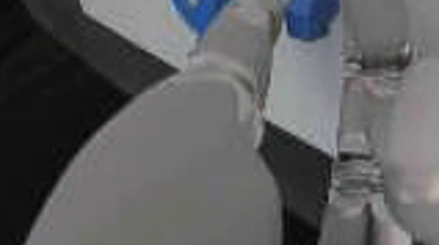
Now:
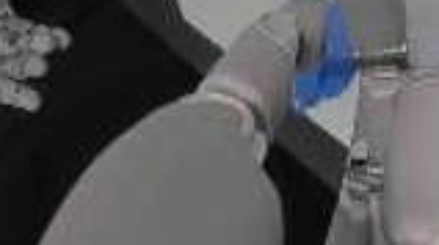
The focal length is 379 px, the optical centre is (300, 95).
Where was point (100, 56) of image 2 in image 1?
[25, 88]
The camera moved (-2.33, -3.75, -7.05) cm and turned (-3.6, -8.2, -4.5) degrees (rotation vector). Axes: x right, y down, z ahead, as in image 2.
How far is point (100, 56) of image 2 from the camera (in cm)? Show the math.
Same point in image 1: (25, 88)
Lens distortion: too large to triangulate
Estimated depth ≈ 116.7 cm
